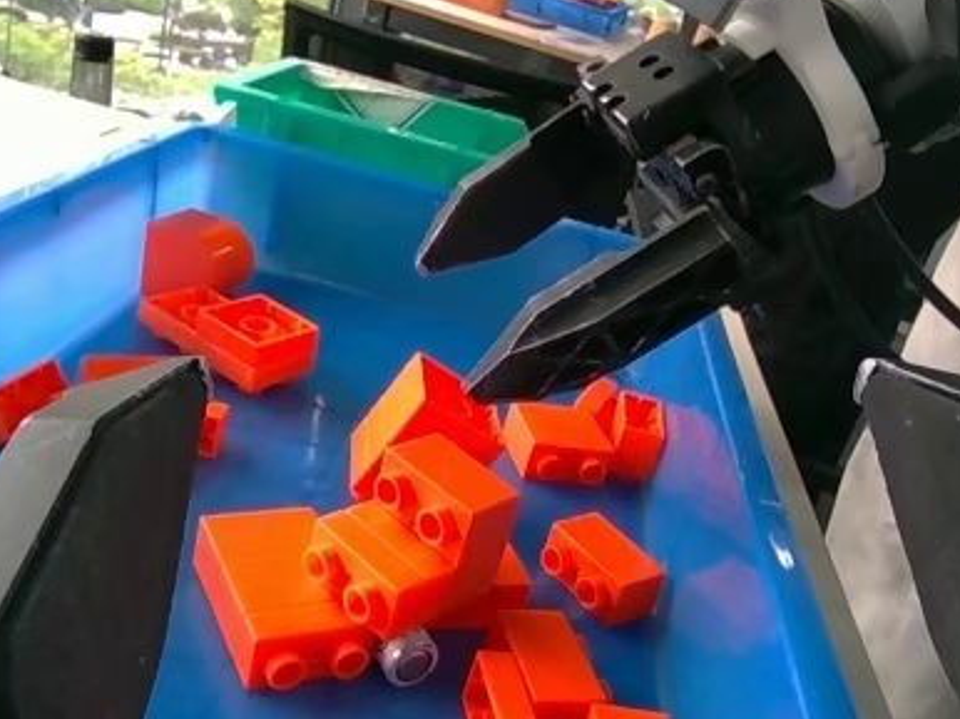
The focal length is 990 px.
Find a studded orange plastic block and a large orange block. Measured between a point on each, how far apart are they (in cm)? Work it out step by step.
Studded orange plastic block: pixel (610, 575), depth ≈ 27.2 cm
Large orange block: pixel (289, 638), depth ≈ 22.1 cm
Gap in the image plane ≈ 8.0 cm
Depth gap = 27.2 − 22.1 = 5.1 cm
Straight-line distance = √(gap in the image plane² + depth gap²) = √(8.0² + 5.1²) = 9.5 cm
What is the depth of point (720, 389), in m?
0.295
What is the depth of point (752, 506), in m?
0.241
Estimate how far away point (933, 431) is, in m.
0.091
